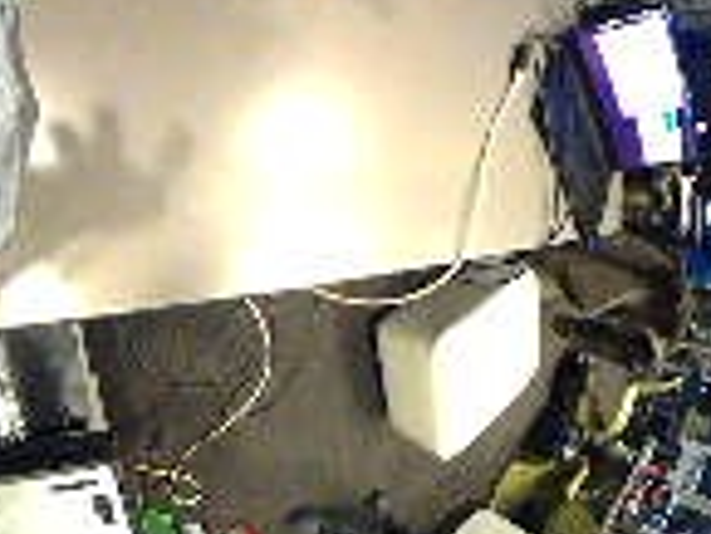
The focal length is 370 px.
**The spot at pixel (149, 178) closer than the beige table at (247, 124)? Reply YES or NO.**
YES.

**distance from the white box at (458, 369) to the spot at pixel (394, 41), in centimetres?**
Approximately 100.9 cm.

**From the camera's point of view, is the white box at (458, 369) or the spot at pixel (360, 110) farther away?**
The white box at (458, 369).

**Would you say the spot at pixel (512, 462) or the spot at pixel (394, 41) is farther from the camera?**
The spot at pixel (512, 462).

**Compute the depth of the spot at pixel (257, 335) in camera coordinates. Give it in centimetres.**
Approximately 108.5 cm.

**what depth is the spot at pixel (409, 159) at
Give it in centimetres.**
Approximately 38.0 cm.

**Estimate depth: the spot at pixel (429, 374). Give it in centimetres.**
Approximately 114.2 cm.

